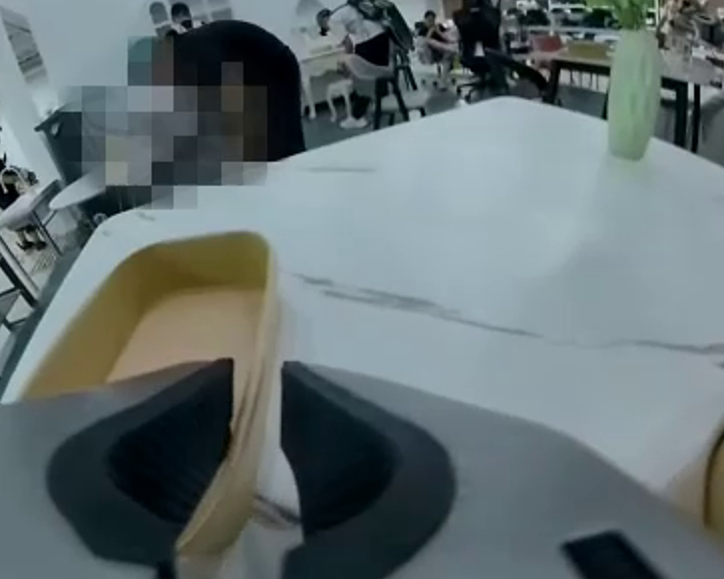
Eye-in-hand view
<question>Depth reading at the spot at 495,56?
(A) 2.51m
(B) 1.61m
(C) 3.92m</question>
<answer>B</answer>
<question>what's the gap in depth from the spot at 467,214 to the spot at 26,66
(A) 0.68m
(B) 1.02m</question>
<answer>B</answer>
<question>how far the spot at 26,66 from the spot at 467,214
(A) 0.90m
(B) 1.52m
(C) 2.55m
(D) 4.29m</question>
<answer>D</answer>
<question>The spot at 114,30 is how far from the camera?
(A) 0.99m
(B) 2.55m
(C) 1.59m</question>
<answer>C</answer>
